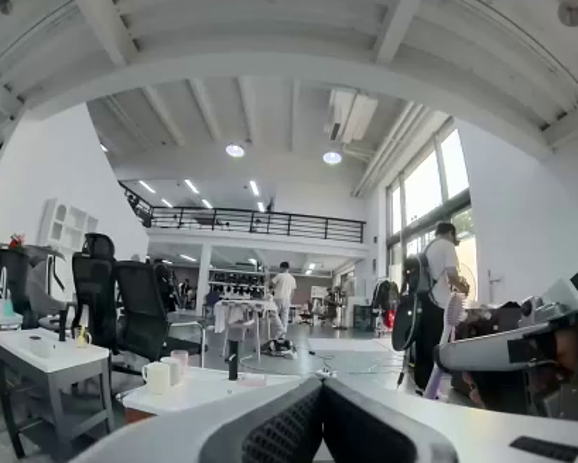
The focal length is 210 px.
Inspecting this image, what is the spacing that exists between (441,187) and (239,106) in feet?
19.178

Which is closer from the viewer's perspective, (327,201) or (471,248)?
(471,248)

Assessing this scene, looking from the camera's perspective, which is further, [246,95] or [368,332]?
[246,95]

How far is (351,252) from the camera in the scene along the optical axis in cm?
666.8

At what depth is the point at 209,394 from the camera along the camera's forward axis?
653mm

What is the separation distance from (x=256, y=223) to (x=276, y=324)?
13.805 ft

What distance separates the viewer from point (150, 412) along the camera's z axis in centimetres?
47.2

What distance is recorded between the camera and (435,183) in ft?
12.676

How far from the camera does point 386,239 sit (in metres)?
5.765

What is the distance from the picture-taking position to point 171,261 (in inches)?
289.74

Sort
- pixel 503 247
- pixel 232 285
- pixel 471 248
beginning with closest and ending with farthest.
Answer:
pixel 503 247 → pixel 471 248 → pixel 232 285

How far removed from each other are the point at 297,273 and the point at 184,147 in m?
5.904

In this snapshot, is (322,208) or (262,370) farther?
(322,208)

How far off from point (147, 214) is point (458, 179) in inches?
339.54

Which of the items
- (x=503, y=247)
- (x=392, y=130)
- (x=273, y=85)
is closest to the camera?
(x=503, y=247)

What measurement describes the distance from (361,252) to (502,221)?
15.988 feet

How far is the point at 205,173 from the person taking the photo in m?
7.199

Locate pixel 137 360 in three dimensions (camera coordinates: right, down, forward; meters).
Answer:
(-1.363, 1.037, 1.479)

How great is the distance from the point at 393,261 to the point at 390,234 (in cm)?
86.6

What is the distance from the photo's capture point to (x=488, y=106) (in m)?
1.233

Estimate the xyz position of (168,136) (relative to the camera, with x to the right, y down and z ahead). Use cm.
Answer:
(-410.4, -331.5, 691.6)

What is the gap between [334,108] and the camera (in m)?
4.782

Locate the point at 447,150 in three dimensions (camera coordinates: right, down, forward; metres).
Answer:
(3.035, -1.742, 3.539)
